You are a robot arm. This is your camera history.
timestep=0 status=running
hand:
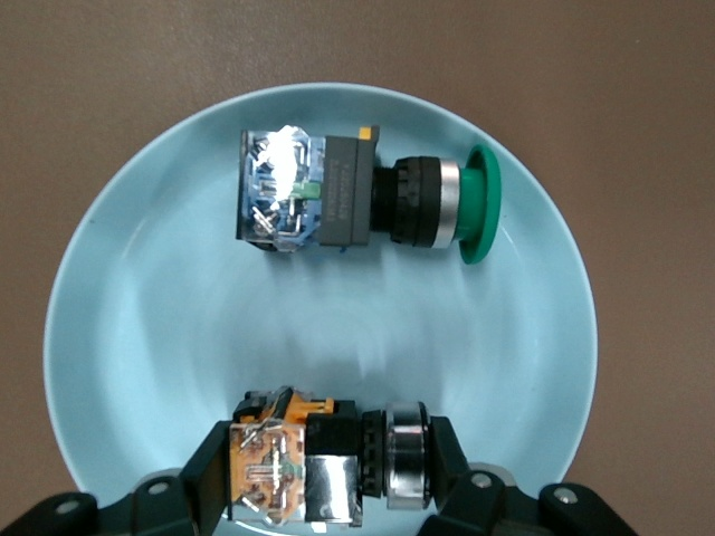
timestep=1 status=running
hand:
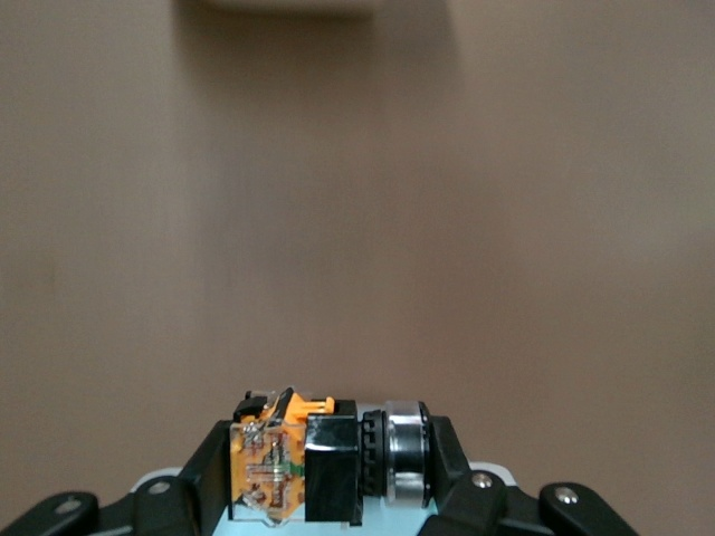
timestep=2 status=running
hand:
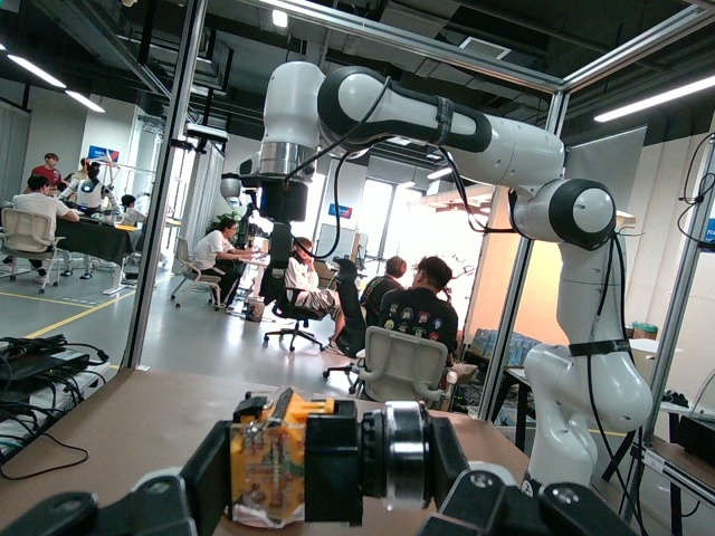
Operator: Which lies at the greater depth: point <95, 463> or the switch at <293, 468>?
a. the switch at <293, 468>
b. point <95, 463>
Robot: b
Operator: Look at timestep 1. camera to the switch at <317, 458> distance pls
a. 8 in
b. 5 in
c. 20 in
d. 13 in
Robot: b
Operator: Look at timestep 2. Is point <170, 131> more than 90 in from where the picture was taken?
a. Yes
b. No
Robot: b
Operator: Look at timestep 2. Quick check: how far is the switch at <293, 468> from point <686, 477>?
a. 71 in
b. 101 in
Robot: a
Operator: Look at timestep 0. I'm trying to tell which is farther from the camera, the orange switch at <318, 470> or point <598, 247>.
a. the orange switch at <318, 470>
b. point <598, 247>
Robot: b
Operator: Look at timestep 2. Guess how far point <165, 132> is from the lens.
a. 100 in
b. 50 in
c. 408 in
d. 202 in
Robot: b
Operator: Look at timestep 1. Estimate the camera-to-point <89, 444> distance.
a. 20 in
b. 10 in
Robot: b
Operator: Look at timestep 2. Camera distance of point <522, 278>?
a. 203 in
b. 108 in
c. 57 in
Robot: c
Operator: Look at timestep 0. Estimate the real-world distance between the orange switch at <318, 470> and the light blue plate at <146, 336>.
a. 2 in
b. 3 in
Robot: b
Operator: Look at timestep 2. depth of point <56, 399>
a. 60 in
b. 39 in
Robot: b
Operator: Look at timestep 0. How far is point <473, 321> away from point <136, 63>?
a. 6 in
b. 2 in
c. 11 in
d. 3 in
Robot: a
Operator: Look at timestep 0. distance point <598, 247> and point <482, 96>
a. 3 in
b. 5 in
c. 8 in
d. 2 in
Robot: a
